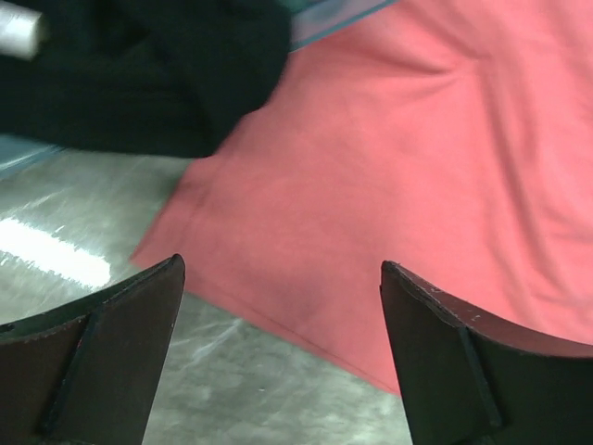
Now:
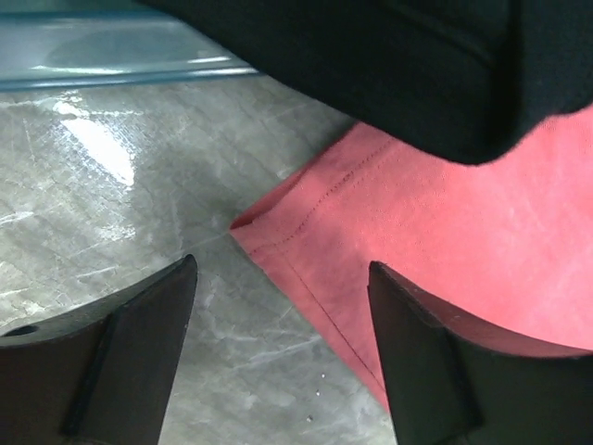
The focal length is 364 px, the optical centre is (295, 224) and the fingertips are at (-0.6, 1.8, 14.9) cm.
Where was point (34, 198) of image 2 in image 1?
out of view
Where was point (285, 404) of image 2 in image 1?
[237, 384]
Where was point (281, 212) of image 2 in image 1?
[162, 233]
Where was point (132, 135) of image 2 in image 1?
[28, 218]
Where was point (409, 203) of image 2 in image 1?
[263, 193]
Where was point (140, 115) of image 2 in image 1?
[29, 203]
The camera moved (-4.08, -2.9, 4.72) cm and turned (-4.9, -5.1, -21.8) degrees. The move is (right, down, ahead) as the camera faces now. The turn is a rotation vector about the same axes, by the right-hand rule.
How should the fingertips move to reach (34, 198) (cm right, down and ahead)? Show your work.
Same point in image 1: out of view, so can't triangulate
Depth by eye ~ 13.5 cm
Right of the camera = (x - centre x) * depth / focal length = (34 - 295) * 13.5 / 364 = -9.7 cm
Down from the camera = (y - centre y) * depth / focal length = (198 - 224) * 13.5 / 364 = -1.0 cm
Offset = (right, down, depth) - fingertips = (-9.7, -1.0, 13.5) - (-0.6, 1.8, 14.9) = (-9.1, -2.8, -1.4) cm
Would closing now pinch that exact spot? no
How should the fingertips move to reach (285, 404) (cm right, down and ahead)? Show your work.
Same point in image 1: (237, 384)
Lens distortion: small
Corrected for the turn = (237, 384) rotated by (4.9, 5.1, 21.8) degrees = (223, 321)
Disparity in y = 321 - 404 = -83 px
Pixels from centre = 321 - 224 = 97 px
Depth = (focal length * move down - pixels from centre * move ahead) / disparity = (364 * (-2.9) - 97 * 4.72) / (-83) = (-1055.6 - 457.84) / (-83) = -1513.44 / (-83) = 18.2 cm
Right of the camera = (x - centre x) * depth / focal length = (285 - 295) * 18.2 / 364 = -0.5 cm
Down from the camera = (y - centre y) * depth / focal length = (404 - 224) * 18.2 / 364 = 9.0 cm
Offset = (right, down, depth) - fingertips = (-0.5, 9.0, 18.2) - (-0.6, 1.8, 14.9) = (0.1, 7.2, 3.3) cm
Would closing now pinch that exact spot? no
